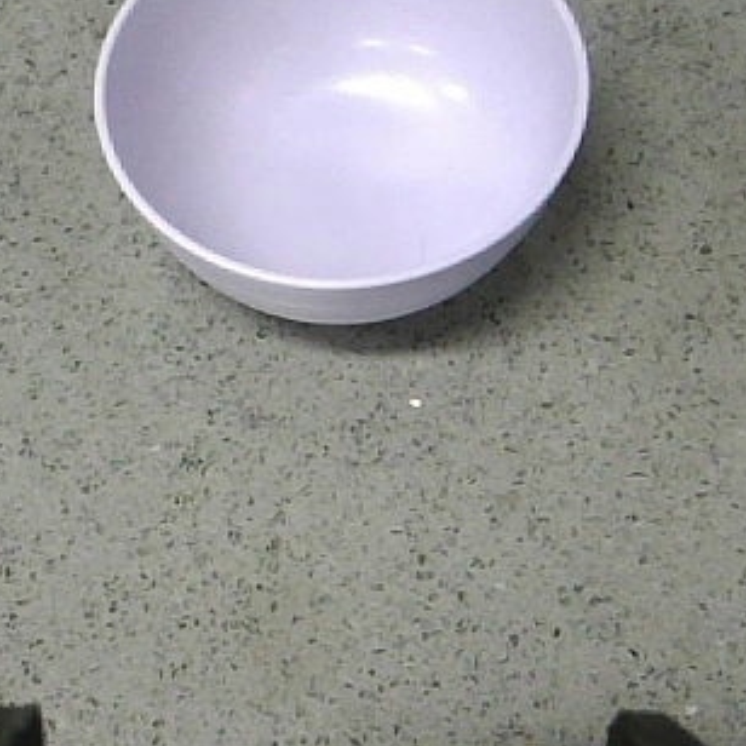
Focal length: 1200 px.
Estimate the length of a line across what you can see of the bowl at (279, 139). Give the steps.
Real size ≈ 12.6 cm
Edges: (100, 139), (580, 139)
Apparent size = 580 − 100 = 480 px
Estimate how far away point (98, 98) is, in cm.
32.5
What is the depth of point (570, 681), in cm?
31.7
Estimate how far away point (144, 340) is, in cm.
36.1
